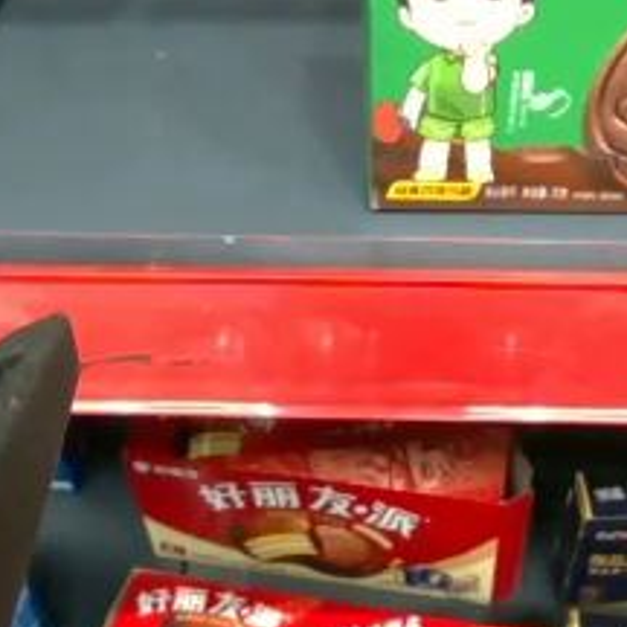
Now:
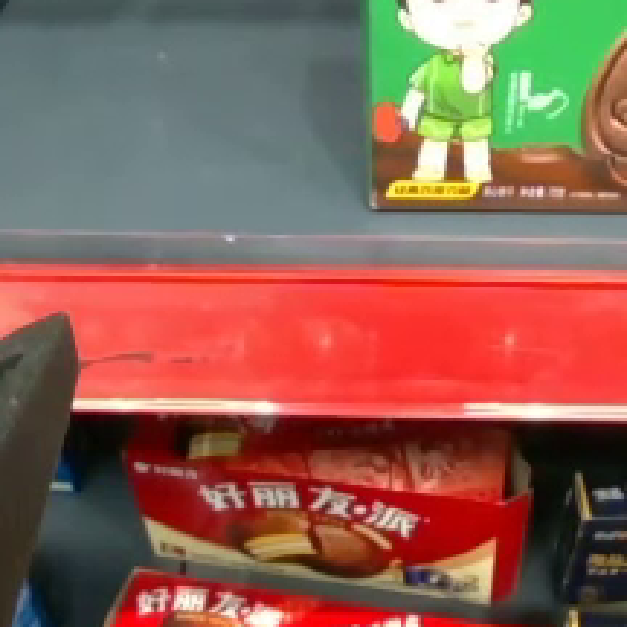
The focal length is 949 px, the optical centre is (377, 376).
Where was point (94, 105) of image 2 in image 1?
[92, 104]
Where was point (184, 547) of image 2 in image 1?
[184, 546]
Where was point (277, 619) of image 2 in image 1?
[277, 620]
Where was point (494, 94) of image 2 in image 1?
[496, 93]
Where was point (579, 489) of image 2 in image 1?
[580, 489]
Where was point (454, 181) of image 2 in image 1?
[455, 181]
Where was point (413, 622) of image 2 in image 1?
[414, 623]
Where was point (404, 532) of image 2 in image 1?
[405, 532]
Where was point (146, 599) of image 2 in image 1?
[146, 599]
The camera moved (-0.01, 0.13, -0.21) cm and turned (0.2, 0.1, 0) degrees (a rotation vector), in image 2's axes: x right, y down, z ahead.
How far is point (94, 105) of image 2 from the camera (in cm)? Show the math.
Match in image 1: (92, 104)
Lens distortion: small
Without the rotation = (92, 104) rotated by (-0.2, -0.1, 0) degrees = (90, 107)
Parallax in x = 90 − 94 = -4 px, too small to triangulate
Estimated depth ≈ 29.9 cm
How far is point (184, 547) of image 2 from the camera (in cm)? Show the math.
Match in image 1: (184, 546)
Lens distortion: small
Without the rotation = (184, 546) rotated by (-0.2, -0.1, 0) degrees = (182, 549)
Parallax in x = 182 − 184 = -2 px, too small to triangulate
Estimated depth ≈ 61.7 cm
